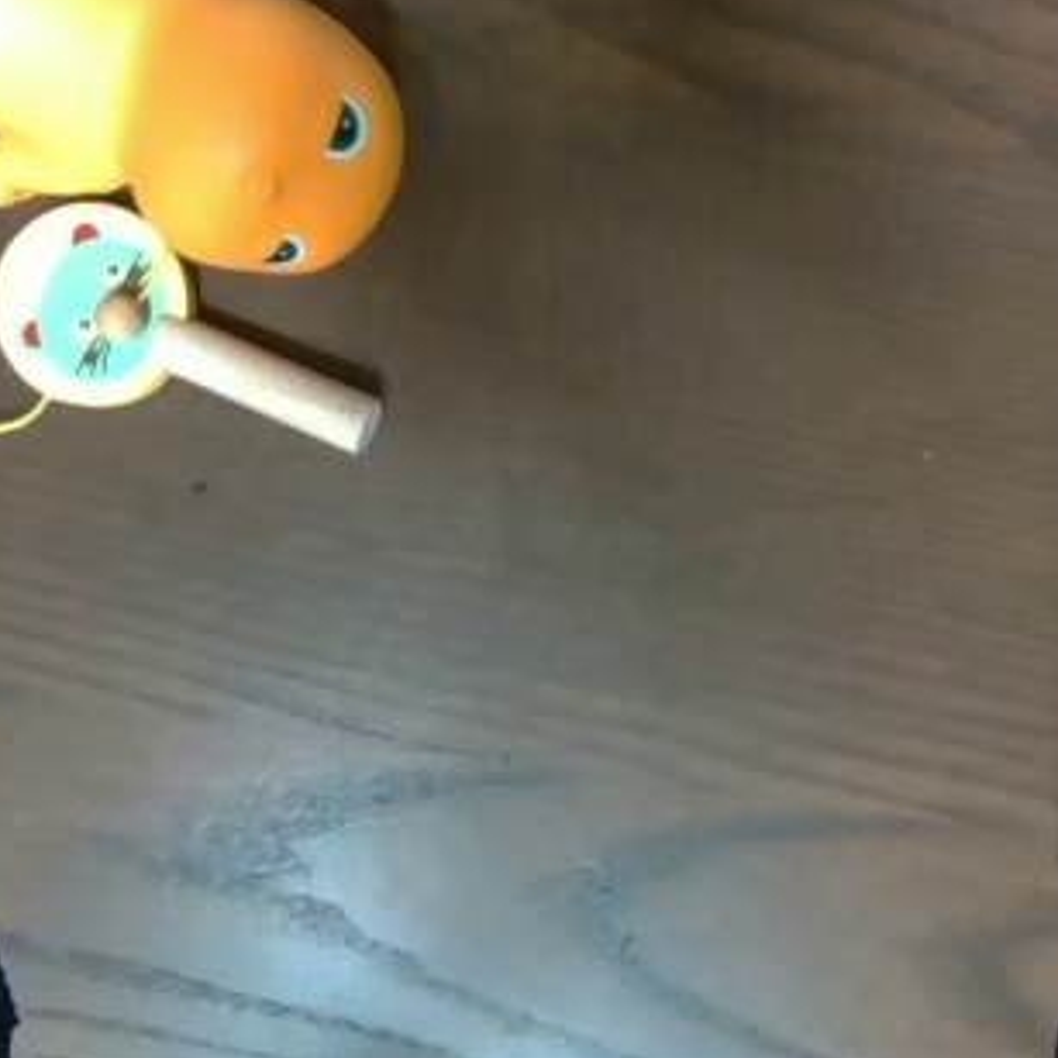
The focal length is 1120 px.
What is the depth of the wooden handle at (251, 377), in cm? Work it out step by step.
Actual size ≈ 5.9 cm
Endpoints: (155, 335), (373, 430)
Size in the image = √((373 − 155)² + (430 − 335)²) = 238 px
Distance = focal length × actual size / size in the image = 1120 × 5.9 / 238 = 27.8 cm
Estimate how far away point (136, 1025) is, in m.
0.30
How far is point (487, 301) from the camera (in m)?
0.29
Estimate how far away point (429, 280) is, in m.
0.29
